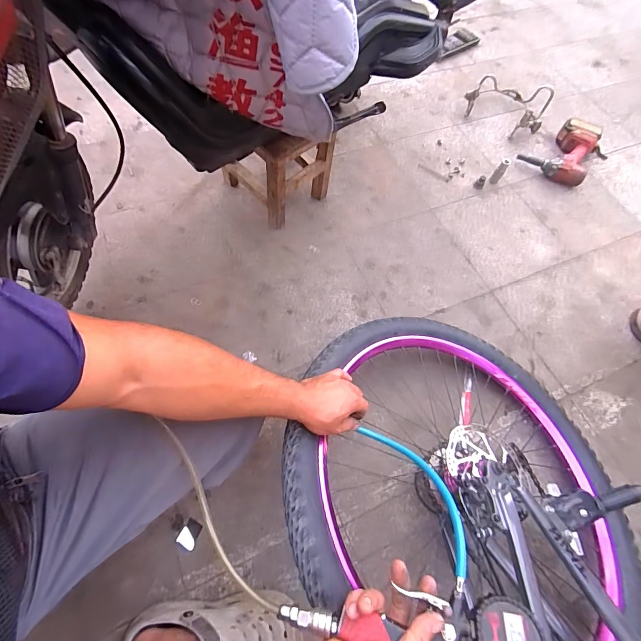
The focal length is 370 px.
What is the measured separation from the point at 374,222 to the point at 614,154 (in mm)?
927

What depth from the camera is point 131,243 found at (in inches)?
37.50

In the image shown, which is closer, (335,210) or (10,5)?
(10,5)

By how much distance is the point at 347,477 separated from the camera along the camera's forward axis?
782 millimetres

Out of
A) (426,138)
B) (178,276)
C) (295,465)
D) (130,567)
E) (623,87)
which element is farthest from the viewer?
(623,87)

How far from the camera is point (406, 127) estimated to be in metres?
1.262

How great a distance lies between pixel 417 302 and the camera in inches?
37.81

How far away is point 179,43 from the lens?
51.0cm

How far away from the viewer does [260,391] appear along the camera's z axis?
0.477 metres

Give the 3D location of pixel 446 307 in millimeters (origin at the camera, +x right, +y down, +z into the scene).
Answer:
(324, -37, 959)

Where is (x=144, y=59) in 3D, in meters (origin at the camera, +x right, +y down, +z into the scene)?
(-0.259, -0.383, 0.503)

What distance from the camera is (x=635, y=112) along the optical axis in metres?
1.398

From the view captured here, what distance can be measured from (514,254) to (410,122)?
0.616 m

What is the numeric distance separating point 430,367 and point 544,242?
54.5 centimetres

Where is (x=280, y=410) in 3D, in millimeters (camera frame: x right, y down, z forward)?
(-56, 121, 508)

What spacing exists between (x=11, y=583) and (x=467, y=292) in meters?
0.979

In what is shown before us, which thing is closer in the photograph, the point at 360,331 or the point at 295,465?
the point at 295,465

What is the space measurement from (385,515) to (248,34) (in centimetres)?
86.7

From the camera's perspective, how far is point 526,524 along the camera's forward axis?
0.777 meters

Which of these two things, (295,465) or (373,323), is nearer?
(295,465)

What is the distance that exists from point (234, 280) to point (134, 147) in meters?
0.603

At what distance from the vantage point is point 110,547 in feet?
1.489

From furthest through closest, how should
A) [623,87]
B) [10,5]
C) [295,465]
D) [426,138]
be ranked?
[623,87], [426,138], [295,465], [10,5]
